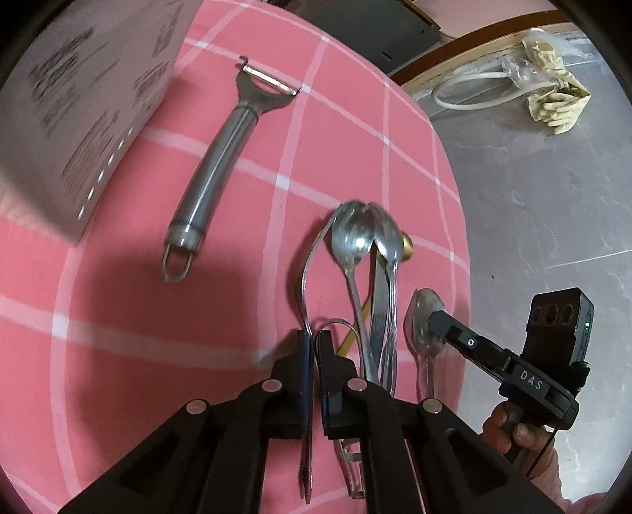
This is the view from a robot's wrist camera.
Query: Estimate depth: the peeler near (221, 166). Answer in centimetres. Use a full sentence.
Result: From where the picture was taken, the peeler near (221, 166) is about 10.7 centimetres away.
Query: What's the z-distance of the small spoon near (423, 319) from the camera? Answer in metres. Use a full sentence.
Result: In camera coordinates, the small spoon near (423, 319) has a depth of 0.179 metres.
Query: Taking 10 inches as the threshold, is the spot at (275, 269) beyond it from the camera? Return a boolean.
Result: false
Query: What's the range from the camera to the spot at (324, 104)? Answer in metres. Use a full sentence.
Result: In this image, the depth of the spot at (324, 104) is roughly 0.173 metres.
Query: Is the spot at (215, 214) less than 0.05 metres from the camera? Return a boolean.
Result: false
